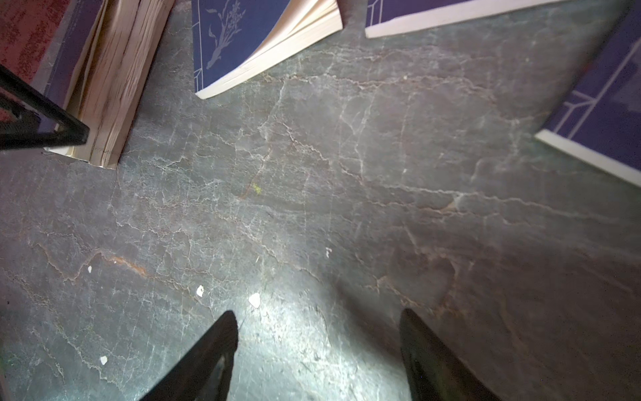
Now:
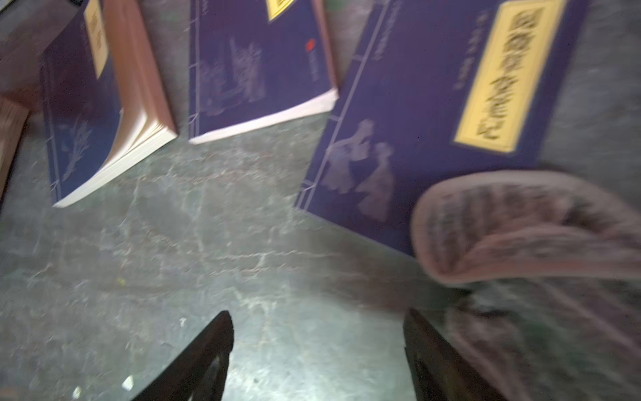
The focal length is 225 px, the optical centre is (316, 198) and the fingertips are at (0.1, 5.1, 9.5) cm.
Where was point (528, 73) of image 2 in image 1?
out of view
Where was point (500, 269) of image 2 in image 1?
out of view
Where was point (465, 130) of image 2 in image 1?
out of view
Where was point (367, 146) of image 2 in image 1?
out of view
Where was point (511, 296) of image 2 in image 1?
out of view
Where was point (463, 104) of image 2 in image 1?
out of view
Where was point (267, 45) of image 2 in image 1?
out of view
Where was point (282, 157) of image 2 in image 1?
[511, 63]
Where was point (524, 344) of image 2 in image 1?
out of view
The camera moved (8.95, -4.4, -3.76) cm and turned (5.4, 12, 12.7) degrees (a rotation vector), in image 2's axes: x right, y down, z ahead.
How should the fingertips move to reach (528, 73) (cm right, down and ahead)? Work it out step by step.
Match in image 1: out of view, so can't triangulate
Depth by eye ≈ 14.3 cm
Right of the camera ≈ 13.5 cm
Down from the camera ≈ -7.4 cm
From the fingertips = (right, down, depth) − fingertips = (13.5, -7.4, 14.3) − (0.1, 5.1, 9.5) = (13.4, -12.5, 4.8) cm
Between the fingers? no
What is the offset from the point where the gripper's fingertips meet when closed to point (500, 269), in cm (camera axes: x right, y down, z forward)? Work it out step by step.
Match in image 1: out of view, so can't triangulate
Depth by eye ≈ 10.5 cm
Right of the camera ≈ 8.6 cm
Down from the camera ≈ 3.1 cm
From the fingertips = (right, down, depth) − fingertips = (8.6, 3.1, 10.5) − (0.1, 5.1, 9.5) = (8.5, -2.0, 1.0) cm
Between the fingers? no
